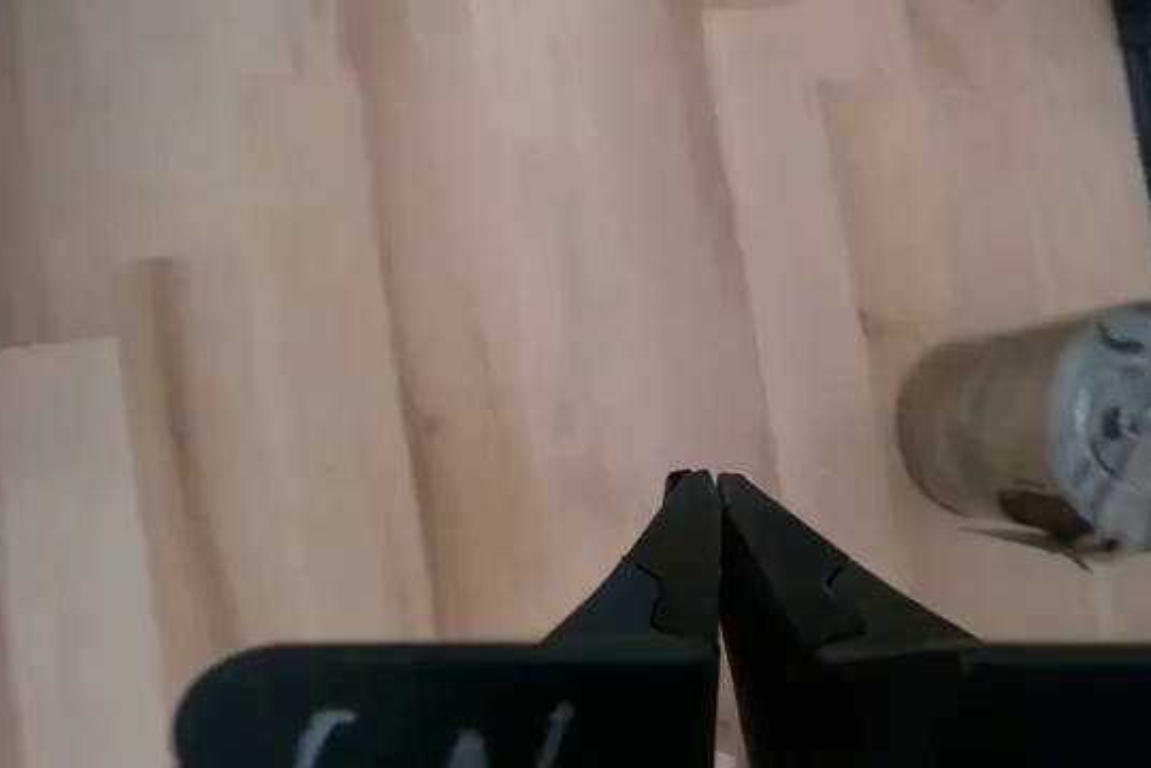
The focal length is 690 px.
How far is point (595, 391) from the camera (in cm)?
27.1
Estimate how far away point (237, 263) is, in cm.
25.2
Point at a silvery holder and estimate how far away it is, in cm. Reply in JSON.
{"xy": [1096, 436], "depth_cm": 20.7}
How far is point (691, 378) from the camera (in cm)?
27.7
